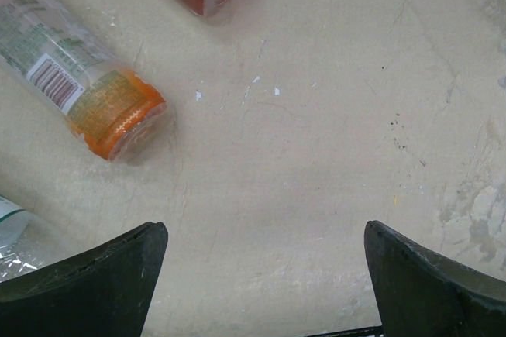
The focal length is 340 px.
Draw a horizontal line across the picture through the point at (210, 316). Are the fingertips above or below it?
above
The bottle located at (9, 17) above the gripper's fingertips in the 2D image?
yes
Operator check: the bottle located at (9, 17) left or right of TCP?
left
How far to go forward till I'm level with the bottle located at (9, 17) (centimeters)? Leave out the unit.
13.2
